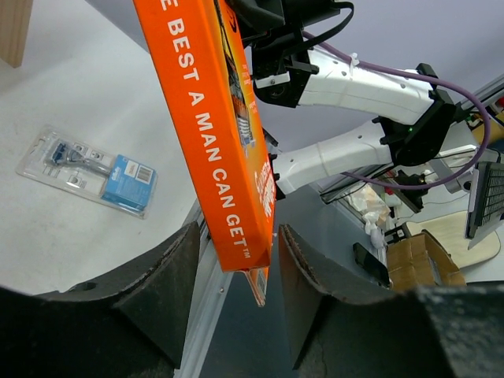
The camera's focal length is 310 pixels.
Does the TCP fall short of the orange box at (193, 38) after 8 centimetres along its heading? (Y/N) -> N
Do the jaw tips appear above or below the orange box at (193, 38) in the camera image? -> below
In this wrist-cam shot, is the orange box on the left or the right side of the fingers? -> left
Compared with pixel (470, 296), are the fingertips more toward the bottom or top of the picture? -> top
